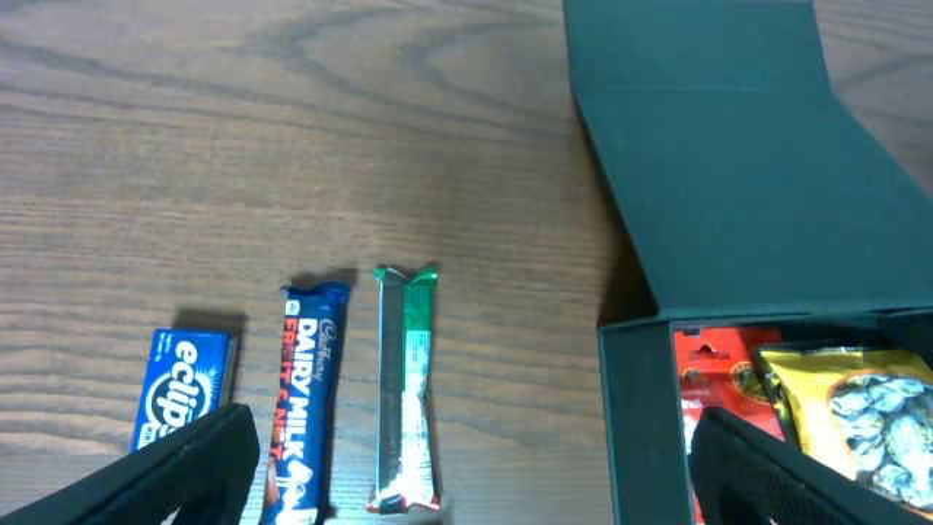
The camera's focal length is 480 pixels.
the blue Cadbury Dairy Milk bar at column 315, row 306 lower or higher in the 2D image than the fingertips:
Higher.
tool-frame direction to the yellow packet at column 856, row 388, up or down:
Down.
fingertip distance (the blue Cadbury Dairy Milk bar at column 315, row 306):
188 mm.
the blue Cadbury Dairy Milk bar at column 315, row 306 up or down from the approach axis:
Down.
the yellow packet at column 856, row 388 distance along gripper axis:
127 mm.
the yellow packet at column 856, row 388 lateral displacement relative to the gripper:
Right 209 mm.
